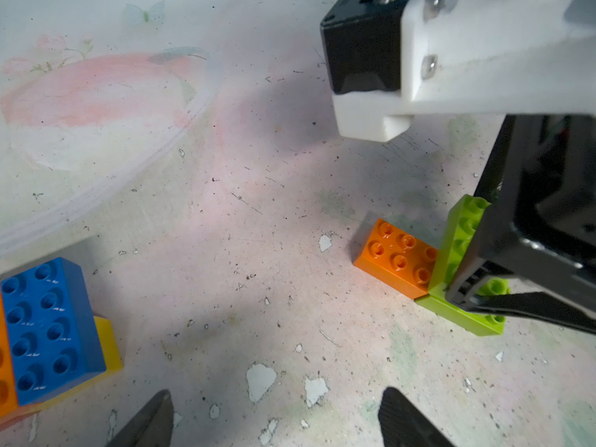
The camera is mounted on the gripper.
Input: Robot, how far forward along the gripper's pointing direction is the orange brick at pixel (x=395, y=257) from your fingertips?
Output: Roughly 3.5 inches.
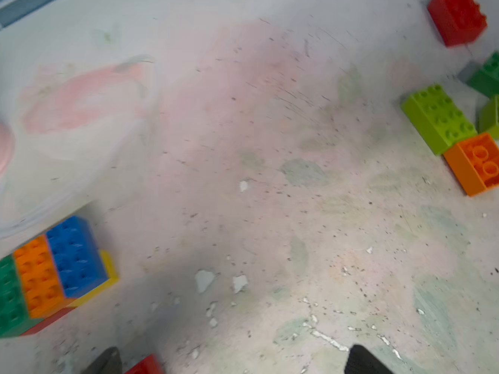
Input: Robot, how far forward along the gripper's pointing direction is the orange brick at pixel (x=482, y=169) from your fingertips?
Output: Roughly 6.1 inches.
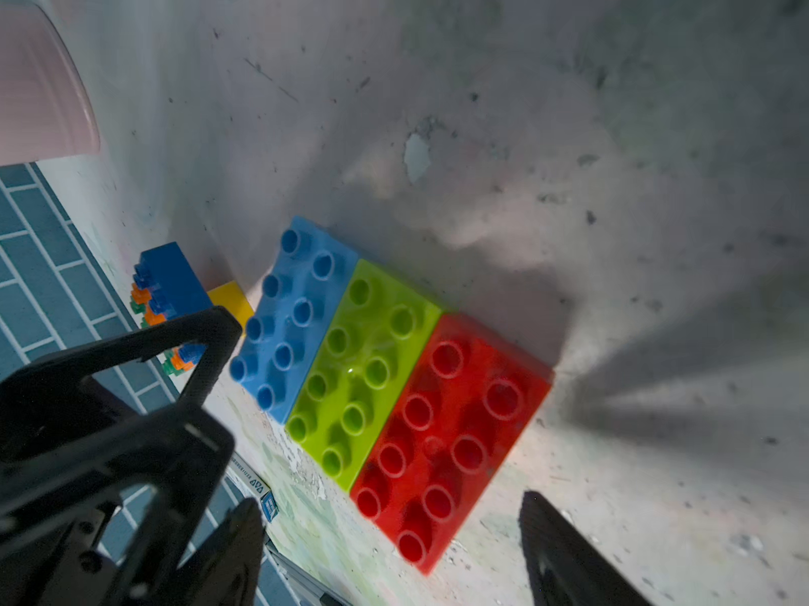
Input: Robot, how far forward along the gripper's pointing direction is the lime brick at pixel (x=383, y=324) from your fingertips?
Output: Roughly 1.2 inches.
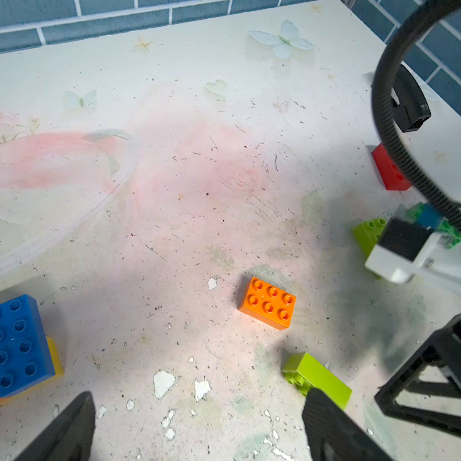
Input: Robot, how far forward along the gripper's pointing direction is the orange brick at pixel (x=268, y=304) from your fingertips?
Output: Roughly 5.4 inches.
